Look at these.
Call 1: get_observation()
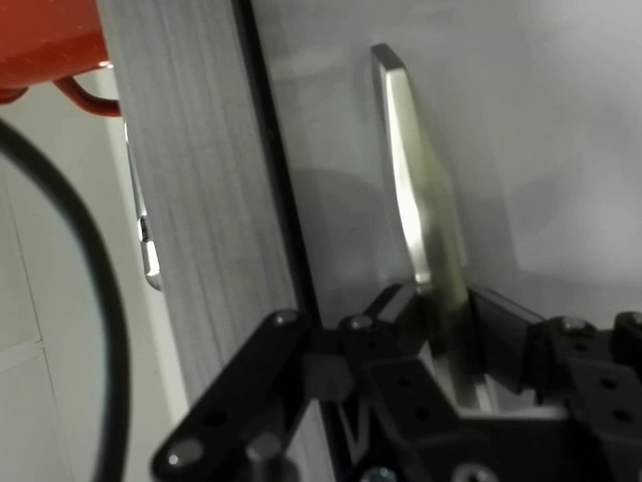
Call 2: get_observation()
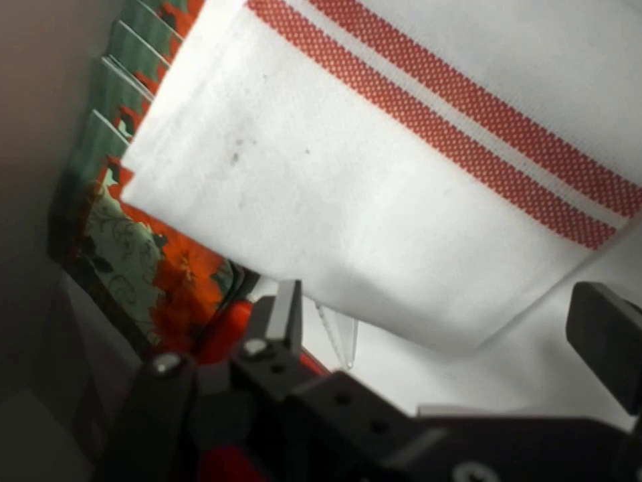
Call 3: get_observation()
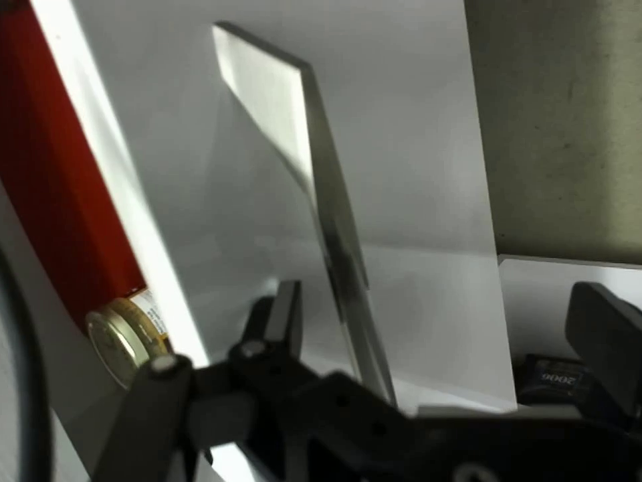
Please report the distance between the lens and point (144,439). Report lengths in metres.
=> about 0.09 m
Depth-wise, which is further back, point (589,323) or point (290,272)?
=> point (290,272)
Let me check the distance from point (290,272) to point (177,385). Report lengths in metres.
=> about 0.08 m
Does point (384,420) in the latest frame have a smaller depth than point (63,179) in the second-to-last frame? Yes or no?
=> yes
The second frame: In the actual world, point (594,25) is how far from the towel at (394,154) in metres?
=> about 0.07 m
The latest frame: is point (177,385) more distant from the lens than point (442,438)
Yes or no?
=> yes
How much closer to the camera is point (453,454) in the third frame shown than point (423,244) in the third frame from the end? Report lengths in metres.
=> 0.07 m
